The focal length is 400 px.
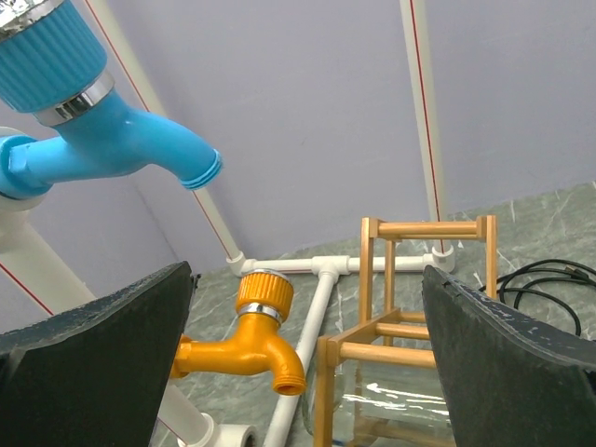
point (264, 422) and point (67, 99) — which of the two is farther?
point (264, 422)

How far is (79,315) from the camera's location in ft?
0.32

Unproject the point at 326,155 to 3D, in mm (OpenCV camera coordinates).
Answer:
(50, -119, 700)

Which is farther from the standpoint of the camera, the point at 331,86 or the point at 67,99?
the point at 331,86

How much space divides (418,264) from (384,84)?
0.29 metres

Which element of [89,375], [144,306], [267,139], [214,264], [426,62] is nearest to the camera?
[89,375]

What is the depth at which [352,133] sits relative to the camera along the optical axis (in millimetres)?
677

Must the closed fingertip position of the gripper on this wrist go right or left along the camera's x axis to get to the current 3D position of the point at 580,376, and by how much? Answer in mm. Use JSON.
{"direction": "right", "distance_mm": 39}

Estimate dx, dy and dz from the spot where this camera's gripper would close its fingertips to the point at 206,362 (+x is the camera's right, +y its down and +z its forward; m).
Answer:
(-0.061, 0.070, 0.109)

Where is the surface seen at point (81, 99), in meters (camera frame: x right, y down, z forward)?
(-0.072, -0.042, 0.138)

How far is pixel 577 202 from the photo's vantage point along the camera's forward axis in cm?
67.5

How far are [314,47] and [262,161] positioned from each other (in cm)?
20.8

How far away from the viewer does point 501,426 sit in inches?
3.23

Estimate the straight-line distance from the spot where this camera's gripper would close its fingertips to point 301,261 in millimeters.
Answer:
580

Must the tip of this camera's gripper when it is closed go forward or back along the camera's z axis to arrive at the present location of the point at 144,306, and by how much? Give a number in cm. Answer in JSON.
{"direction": "back", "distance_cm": 3.7}

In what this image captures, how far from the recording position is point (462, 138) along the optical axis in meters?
0.67

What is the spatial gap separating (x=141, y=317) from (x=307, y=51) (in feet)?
1.89

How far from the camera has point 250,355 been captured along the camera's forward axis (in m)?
0.25

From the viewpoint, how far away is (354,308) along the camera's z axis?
0.64 metres

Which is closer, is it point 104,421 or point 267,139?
point 104,421

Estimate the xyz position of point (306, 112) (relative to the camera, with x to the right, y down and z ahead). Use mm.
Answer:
(15, -182, 659)

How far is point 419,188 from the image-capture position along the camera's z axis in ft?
2.39

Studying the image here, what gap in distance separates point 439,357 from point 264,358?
144mm

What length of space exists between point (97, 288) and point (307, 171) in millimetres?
380

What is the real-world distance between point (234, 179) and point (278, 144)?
0.349 ft

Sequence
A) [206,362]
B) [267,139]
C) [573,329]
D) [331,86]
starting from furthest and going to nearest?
[267,139] > [331,86] > [573,329] > [206,362]

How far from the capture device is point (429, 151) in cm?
50.6
